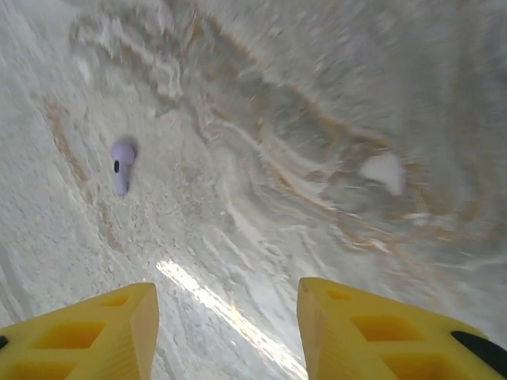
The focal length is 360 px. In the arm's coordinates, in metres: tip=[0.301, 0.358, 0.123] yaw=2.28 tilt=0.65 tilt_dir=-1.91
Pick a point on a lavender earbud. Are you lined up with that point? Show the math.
Lavender earbud: pixel (122, 151)
Spot straight below the gripper: (294, 247)
Error right in the picture ≈ -0.103 m
Error up in the picture ≈ 0.058 m
Picture right, in the arm's axes = (cos(yaw), sin(yaw)) = (cos(2.28), sin(2.28)) = (-0.651, 0.759)
Picture up, in the arm's axes = (-sin(yaw), cos(yaw)) = (-0.759, -0.651)
Move = error right × picture right + error up × picture up = -0.103 × (-0.651, 0.759) + 0.058 × (-0.759, -0.651) = (0.023, -0.116) m
Target = tip + move = (0.301, 0.358) + (0.023, -0.116) = (0.324, 0.242) m
Distance to move = √(0.023² + (-0.116)²) = 0.118 m
Lined up (within 0.02 m)? 0.118 ≥ 0.02, so no
